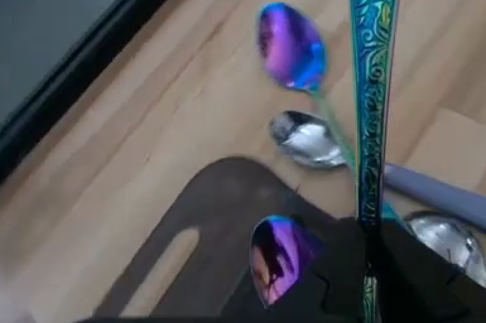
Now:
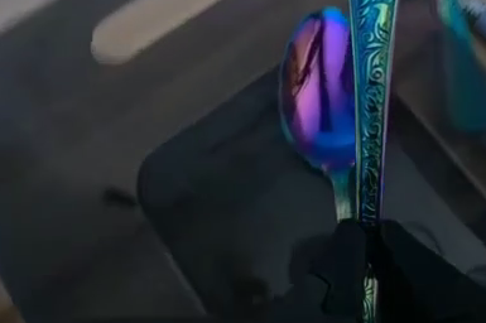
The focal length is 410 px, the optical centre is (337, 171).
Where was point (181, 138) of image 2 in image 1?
out of view
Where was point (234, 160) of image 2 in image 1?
out of view
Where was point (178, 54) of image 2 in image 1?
[181, 282]
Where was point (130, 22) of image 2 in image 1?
[142, 269]
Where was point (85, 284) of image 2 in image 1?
out of view
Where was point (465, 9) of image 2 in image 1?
hidden
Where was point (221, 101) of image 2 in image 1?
[220, 309]
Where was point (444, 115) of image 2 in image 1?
hidden
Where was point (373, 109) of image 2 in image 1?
moved
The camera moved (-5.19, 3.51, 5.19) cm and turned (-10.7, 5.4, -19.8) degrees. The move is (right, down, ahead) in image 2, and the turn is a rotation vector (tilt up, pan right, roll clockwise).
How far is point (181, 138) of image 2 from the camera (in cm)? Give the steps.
Same point in image 1: out of view, so can't triangulate
Estimated depth: about 17.2 cm
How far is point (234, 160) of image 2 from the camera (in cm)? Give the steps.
Same point in image 1: out of view, so can't triangulate
Estimated depth: about 17.0 cm
